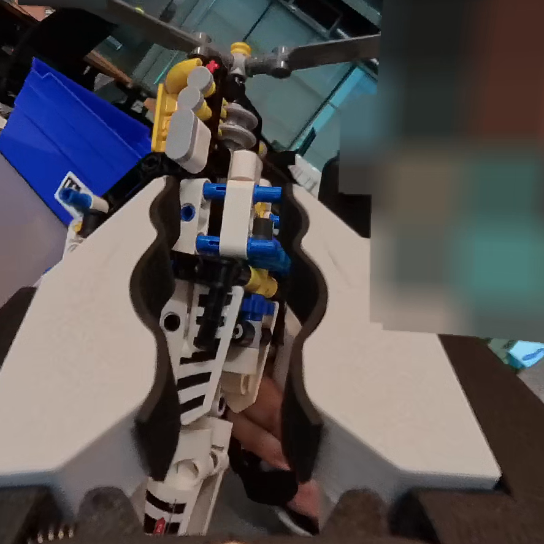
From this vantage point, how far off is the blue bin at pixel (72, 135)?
Approximately 0.453 m.
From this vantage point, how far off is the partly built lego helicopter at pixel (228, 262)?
Approximately 0.137 m.
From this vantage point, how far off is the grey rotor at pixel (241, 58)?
Approximately 0.156 m.
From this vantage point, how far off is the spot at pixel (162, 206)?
Approximately 0.120 m.
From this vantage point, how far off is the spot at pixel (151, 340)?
Approximately 0.082 m.
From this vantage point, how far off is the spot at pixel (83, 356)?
Approximately 0.079 m.
